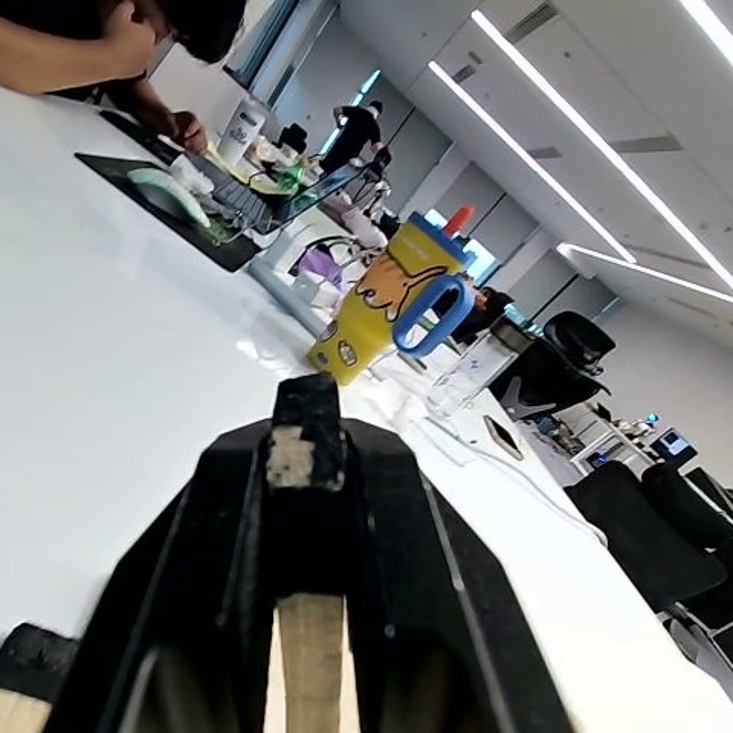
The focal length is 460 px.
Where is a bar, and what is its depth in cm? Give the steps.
Location: (310, 672)
Endpoints: (283, 663), (342, 663)
Apparent span = 342 - 283 = 59 px
True span ~ 1.1 cm
Distance from the camera = focal length * true span / apparent span = 460 * 1.1 / 59 = 8.6 cm
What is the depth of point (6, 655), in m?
0.14
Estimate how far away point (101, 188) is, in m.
0.55
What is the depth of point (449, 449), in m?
0.65
